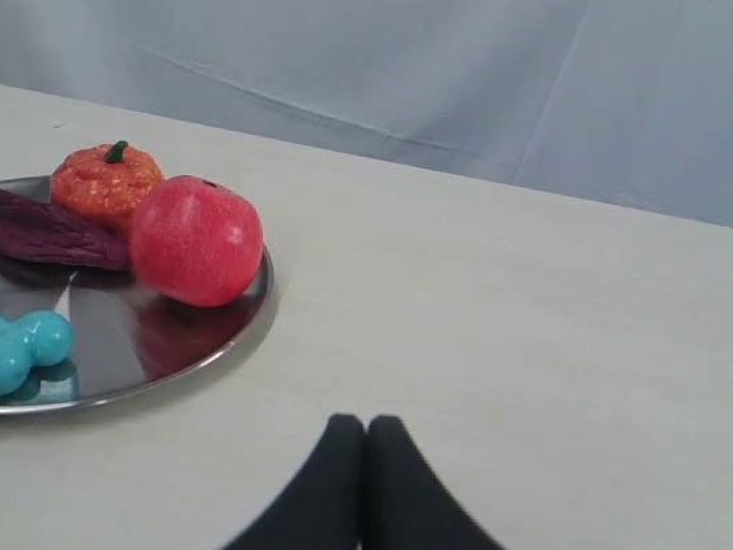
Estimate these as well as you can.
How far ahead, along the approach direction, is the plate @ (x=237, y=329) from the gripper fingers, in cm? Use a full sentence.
Counting only the direction the gripper points, the plate @ (x=237, y=329) is ahead of the jaw tips by 27.7 cm.
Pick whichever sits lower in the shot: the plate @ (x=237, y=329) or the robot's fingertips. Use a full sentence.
The robot's fingertips are lower in the shot.
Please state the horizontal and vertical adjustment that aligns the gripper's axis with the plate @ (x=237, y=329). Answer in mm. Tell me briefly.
Shift 68 mm to the left and 90 mm down.
